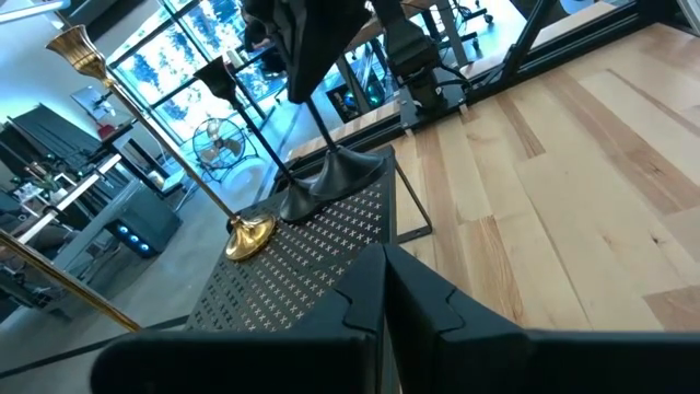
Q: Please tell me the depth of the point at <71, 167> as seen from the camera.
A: Depth: 3.468 m.
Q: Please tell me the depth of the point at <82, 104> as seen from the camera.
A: Depth: 3.812 m.
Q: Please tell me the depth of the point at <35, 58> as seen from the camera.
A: Depth: 3.656 m.
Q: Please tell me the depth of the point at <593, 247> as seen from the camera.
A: Depth: 0.341 m.
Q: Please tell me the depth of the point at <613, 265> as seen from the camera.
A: Depth: 0.318 m.
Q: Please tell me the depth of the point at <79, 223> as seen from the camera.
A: Depth: 3.257 m.
